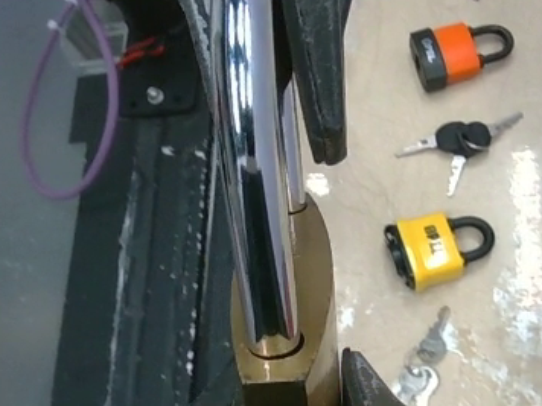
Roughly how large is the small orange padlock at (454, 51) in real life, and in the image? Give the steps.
Real size ≈ 7.6 cm
Edges: (416, 64), (510, 33)
Size in the image = sqrt((510 - 416)^2 + (64 - 33)^2) = 99 px
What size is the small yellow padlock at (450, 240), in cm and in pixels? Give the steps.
Real size ≈ 7.1 cm
Edges: (393, 262), (490, 226)
Size in the image = sqrt((490 - 393)^2 + (262 - 226)^2) = 103 px
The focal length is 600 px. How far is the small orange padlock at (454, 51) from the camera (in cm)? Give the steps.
Distance from the camera = focal length * real size / size in the image = 600 * 7.6 / 99 = 46.1 cm
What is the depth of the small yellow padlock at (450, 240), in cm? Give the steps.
Distance from the camera = focal length * real size / size in the image = 600 * 7.1 / 103 = 41.4 cm
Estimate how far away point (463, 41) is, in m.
0.432
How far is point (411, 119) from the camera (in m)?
0.449
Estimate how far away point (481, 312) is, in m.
0.400
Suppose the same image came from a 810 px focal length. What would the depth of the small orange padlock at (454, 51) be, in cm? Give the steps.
Distance from the camera = focal length * real size / size in the image = 810 * 7.6 / 99 = 62.2 cm
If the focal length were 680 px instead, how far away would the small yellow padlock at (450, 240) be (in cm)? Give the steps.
Distance from the camera = focal length * real size / size in the image = 680 * 7.1 / 103 = 46.9 cm
